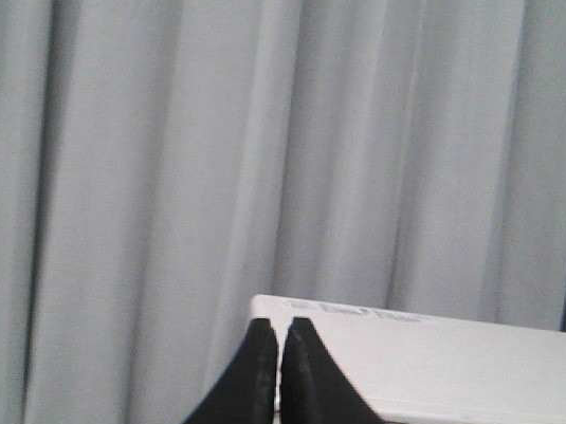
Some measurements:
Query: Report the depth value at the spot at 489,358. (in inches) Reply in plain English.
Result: I'd estimate 16.6 inches.
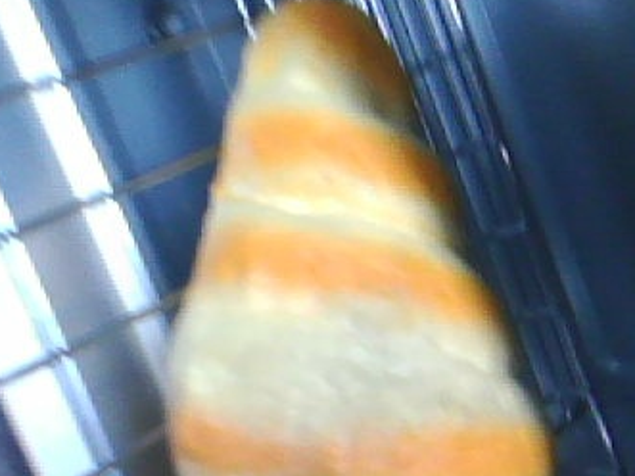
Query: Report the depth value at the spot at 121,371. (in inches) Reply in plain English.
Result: I'd estimate 8.9 inches.
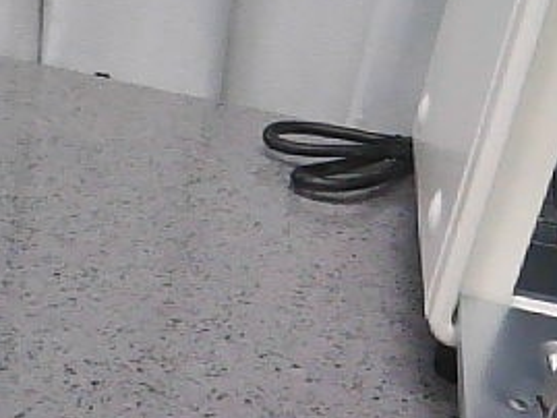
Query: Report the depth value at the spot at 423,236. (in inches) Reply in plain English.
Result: I'd estimate 15.5 inches.
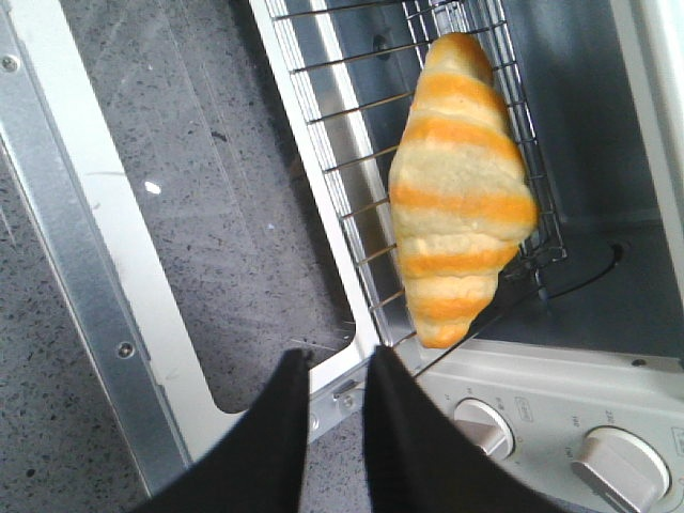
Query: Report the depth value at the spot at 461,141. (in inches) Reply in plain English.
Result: I'd estimate 9.6 inches.
